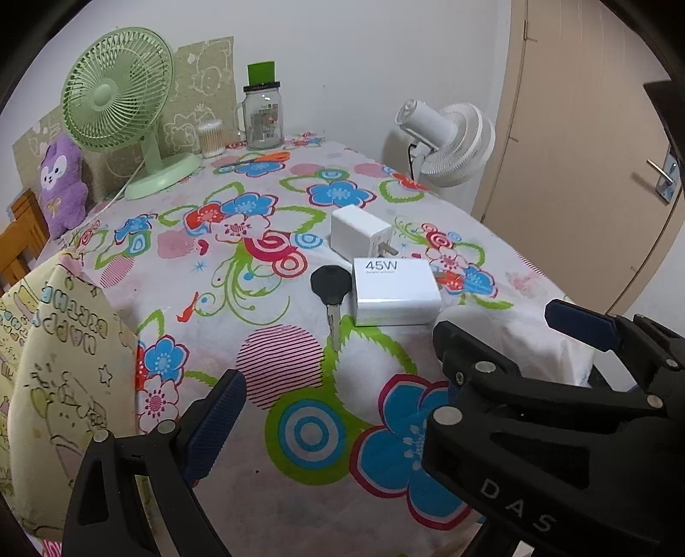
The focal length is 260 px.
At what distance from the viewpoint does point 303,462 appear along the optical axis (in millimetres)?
118

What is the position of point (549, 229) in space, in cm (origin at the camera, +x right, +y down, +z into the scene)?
(85.9, -29.5, 83.3)

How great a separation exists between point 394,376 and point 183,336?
0.149 m

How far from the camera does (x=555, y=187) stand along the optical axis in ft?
2.369

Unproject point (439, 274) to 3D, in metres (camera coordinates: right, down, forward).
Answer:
(0.079, -0.021, 0.208)

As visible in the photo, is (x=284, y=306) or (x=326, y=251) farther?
(x=326, y=251)

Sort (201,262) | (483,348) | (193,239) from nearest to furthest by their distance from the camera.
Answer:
1. (483,348)
2. (201,262)
3. (193,239)

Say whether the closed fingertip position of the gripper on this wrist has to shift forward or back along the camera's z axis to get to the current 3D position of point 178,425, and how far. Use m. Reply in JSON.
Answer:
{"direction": "back", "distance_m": 0.062}

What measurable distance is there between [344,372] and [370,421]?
0.034 meters

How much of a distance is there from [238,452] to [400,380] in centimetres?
10.4

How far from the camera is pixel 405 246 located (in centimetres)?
23.7

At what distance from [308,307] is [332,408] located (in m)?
0.075

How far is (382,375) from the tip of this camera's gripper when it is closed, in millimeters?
34

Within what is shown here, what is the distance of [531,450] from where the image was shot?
43 millimetres

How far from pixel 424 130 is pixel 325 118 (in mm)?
265

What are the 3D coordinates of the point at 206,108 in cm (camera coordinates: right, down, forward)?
(-30.6, -42.3, 40.8)

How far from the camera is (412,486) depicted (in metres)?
0.109

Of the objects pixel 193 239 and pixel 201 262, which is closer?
pixel 201 262

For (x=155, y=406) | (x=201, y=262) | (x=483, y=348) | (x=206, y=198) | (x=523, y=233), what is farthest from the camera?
(x=523, y=233)

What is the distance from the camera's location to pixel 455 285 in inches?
8.06

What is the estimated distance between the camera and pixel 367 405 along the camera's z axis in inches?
5.54

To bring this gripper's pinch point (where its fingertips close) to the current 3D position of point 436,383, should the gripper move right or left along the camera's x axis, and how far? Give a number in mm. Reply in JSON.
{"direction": "right", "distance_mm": 57}

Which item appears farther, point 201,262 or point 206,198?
point 206,198

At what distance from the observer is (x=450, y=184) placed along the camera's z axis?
643mm

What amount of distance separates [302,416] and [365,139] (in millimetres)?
777

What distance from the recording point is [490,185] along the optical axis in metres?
1.013

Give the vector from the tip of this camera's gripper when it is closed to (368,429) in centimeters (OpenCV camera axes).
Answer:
(1.3, 3.6, 0.1)
